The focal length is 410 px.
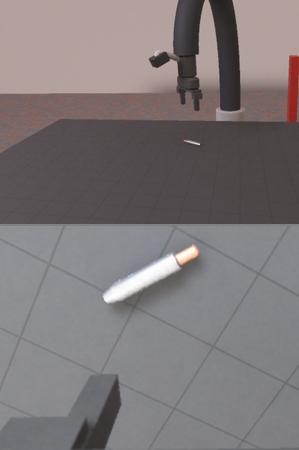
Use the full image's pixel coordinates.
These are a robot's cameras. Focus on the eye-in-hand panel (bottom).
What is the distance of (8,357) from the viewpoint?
0.241 meters

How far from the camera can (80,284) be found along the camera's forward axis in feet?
0.706

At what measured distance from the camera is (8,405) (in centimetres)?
25.6

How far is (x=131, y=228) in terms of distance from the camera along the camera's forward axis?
0.199 meters

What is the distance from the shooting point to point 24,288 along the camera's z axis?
0.221 metres

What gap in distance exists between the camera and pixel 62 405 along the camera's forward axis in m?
0.250

